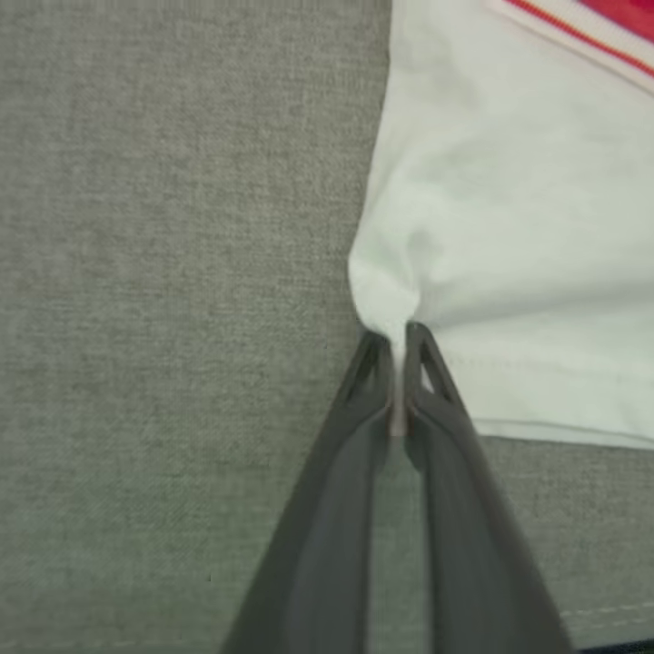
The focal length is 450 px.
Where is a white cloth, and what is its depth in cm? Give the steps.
Position in the image: (625, 275)
Edges: (582, 442), (643, 90)
Size in the image = sqrt((643 - 582)^2 + (442 - 90)^2) = 357 px
True size: about 9.0 cm
Depth = focal length * true size / size in the image = 450 * 9.0 / 357 = 11.3 cm
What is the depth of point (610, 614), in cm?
10.7
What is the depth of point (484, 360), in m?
0.109
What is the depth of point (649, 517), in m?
0.109
